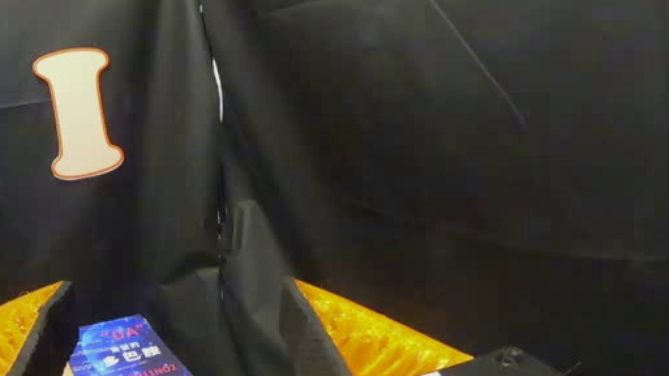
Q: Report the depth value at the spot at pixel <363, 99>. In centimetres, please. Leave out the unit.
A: 64.1
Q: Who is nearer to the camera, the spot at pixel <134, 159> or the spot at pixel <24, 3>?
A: spot at pixel <24, 3>
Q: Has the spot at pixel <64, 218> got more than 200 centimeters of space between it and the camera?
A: no
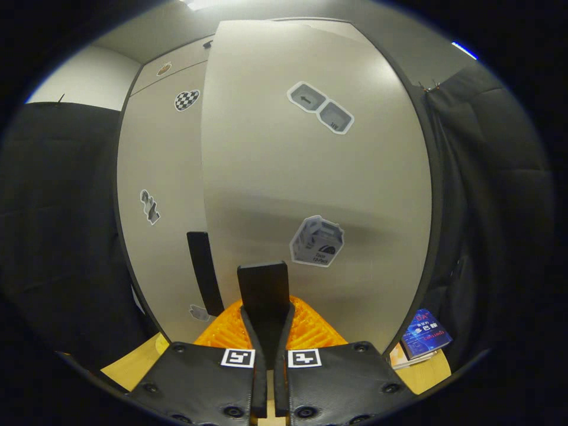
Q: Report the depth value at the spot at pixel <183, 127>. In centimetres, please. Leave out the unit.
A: 16.2
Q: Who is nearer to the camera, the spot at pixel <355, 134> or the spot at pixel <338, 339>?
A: spot at pixel <338, 339>
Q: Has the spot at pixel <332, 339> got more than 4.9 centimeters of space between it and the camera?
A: yes
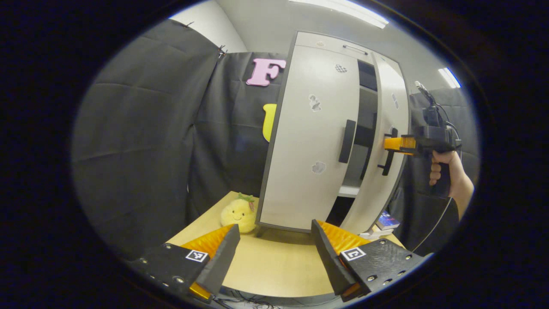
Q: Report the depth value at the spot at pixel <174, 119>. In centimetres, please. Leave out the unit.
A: 79.3
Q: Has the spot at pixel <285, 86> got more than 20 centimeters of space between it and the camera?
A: yes
